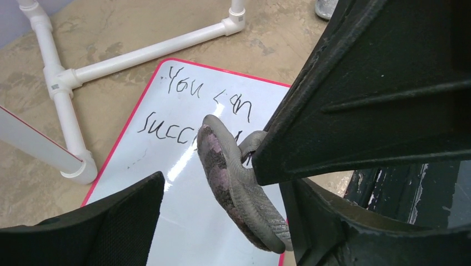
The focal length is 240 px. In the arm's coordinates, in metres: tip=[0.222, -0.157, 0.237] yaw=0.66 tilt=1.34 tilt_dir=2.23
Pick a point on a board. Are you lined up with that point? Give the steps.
Board: at (183, 221)
Spot straight below the gripper: (226, 174)
Offset right in the image ≈ -0.068 m
Offset up in the image ≈ 0.004 m
Image right, in the arm's axes = (cos(yaw), sin(yaw)) = (cos(0.66), sin(0.66)) = (0.790, 0.613)
Image up, in the arm's axes = (-sin(yaw), cos(yaw)) = (-0.613, 0.790)
Move = offset right · image right + offset up · image up = -0.068 · (0.790, 0.613) + 0.004 · (-0.613, 0.790) = (-0.056, -0.039) m
Goal = tip + move = (0.222, -0.157) + (-0.056, -0.039) = (0.166, -0.196) m
Length of the move = √((-0.056)² + (-0.039)²) = 0.068 m
Lined up (within 0.02 m)? 0.068 ≥ 0.02, so no
